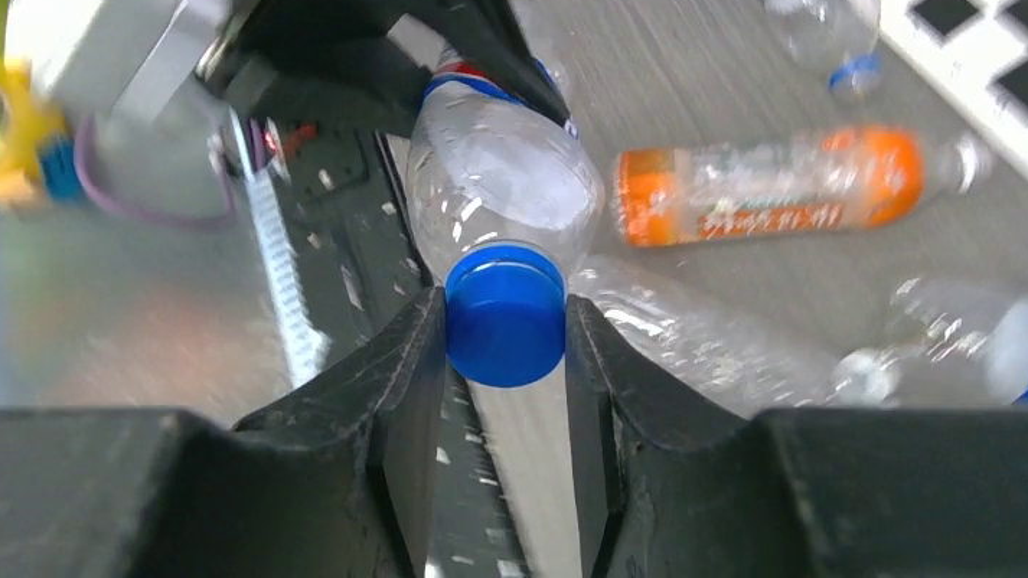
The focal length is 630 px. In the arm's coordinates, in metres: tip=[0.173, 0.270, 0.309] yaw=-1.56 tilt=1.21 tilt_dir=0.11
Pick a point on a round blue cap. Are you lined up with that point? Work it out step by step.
Round blue cap: pixel (503, 281)
Going straight down, the gripper lands at: (505, 304)
Offset right in the picture ~ 0.003 m
Offset up in the picture ~ 0.003 m
Picture right, in the arm's axes = (cos(yaw), sin(yaw)) = (cos(-1.56), sin(-1.56)) = (0.011, -1.000)
Picture up, in the arm's axes = (-sin(yaw), cos(yaw)) = (1.000, 0.011)
Move = offset right * picture right + offset up * picture up = 0.003 * (0.011, -1.000) + 0.003 * (1.000, 0.011) = (0.003, -0.003) m
New position = tip + move = (0.173, 0.270) + (0.003, -0.003) = (0.176, 0.267) m
Length of the move = sqrt(0.003**2 + (-0.003)**2) = 0.004 m
Lined up (within 0.02 m)? 0.004 < 0.02, so yes
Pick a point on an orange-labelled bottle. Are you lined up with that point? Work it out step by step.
Orange-labelled bottle: pixel (848, 178)
Going straight down, the gripper lands at: (505, 304)
Offset right in the picture ~ 0.140 m
Offset up in the picture ~ 0.111 m
Picture right, in the arm's axes = (cos(yaw), sin(yaw)) = (cos(-1.56), sin(-1.56)) = (0.011, -1.000)
Picture up, in the arm's axes = (-sin(yaw), cos(yaw)) = (1.000, 0.011)
Move = offset right * picture right + offset up * picture up = 0.140 * (0.011, -1.000) + 0.111 * (1.000, 0.011) = (0.113, -0.139) m
New position = tip + move = (0.173, 0.270) + (0.113, -0.139) = (0.286, 0.131) m
Length of the move = sqrt(0.113**2 + (-0.139)**2) = 0.179 m
Lined up (within 0.02 m)? 0.179 >= 0.02, so no
